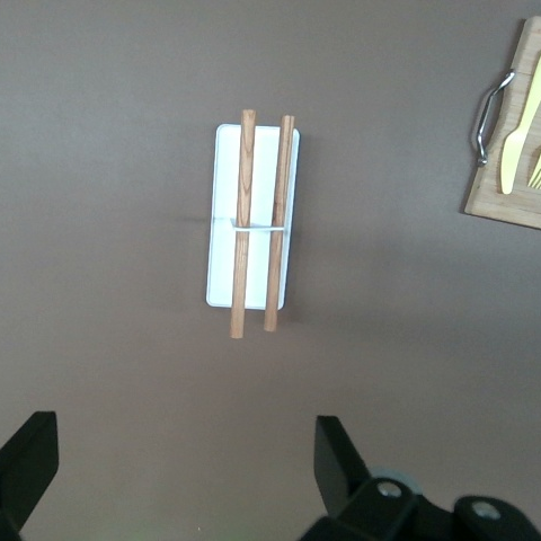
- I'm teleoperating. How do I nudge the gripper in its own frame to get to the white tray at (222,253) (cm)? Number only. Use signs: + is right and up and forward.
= [2.1, 5.5, 42.5]
